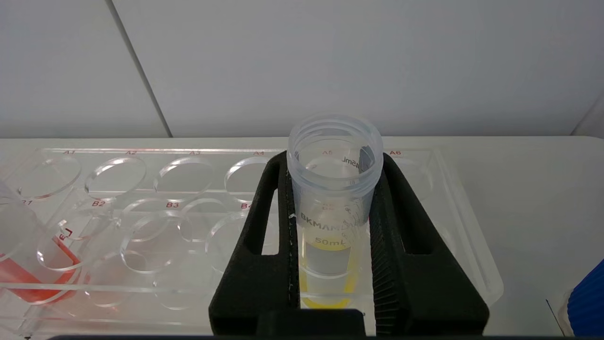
The camera is separated from the spot at pixel (269, 277) by 9 cm.
The actual distance between the spot at pixel (425, 144) and the spot at pixel (585, 131) is close to 16 cm.
The distance between the lens and the spot at pixel (139, 298) is 18 cm.
By my estimate, the spot at pixel (465, 267) is 19 cm from the camera.
The spot at pixel (585, 131) lies at roughly 29 cm from the camera.
The spot at pixel (355, 98) has a depth from the camera of 27 cm.
By my estimate, the spot at pixel (425, 144) is 28 cm from the camera.
The distance from the camera to the spot at pixel (149, 37) is 24 cm.
